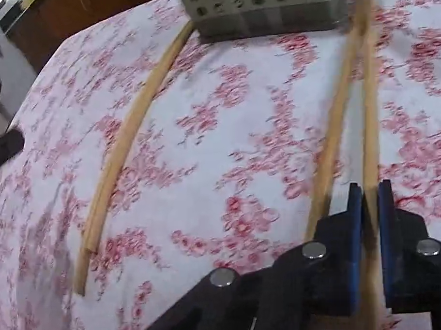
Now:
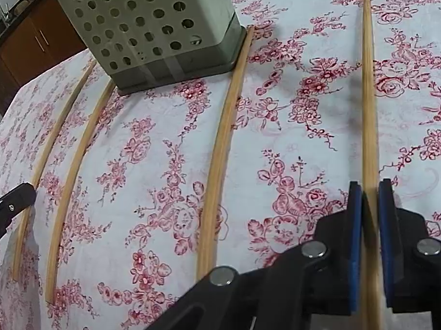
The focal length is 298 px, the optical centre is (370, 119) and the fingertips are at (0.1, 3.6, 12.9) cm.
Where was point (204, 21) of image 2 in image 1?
out of view
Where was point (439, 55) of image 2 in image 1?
out of view
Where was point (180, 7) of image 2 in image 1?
out of view
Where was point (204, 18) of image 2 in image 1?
out of view
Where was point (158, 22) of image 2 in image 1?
out of view
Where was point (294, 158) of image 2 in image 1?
[417, 111]
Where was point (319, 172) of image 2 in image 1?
out of view
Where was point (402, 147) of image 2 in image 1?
out of view
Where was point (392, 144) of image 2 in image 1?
out of view
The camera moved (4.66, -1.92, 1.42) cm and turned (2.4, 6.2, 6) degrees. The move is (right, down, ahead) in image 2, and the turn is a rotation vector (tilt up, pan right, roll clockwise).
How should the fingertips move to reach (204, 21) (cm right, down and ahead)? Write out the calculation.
Match in image 1: out of view, so can't triangulate
Depth ~ 16.7 cm
Right of the camera ~ -10.9 cm
Down from the camera ~ -6.5 cm
From the fingertips = (right, down, depth) - fingertips = (-10.9, -6.5, 16.7) - (0.1, 3.6, 12.9) = (-11.0, -10.1, 3.8) cm
Would the fingertips close on that exact spot? no
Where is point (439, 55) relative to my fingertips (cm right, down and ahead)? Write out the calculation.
Match in image 1: out of view, so can't triangulate
Depth ~ 19.5 cm
Right of the camera ~ 4.7 cm
Down from the camera ~ -4.3 cm
From the fingertips = (right, down, depth) - fingertips = (4.7, -4.3, 19.5) - (0.1, 3.6, 12.9) = (4.6, -7.9, 6.6) cm
Would the fingertips close on that exact spot? no
